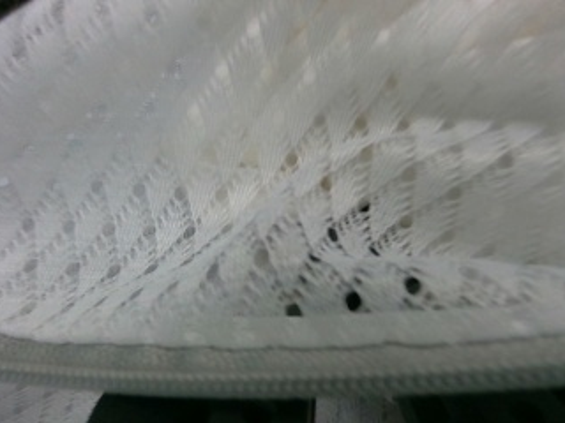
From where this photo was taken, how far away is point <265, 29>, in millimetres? 129 mm
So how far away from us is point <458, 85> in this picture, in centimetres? 10.9 cm
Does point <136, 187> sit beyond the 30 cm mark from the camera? nope
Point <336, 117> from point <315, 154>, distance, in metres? 0.013 m
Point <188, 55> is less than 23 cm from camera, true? yep
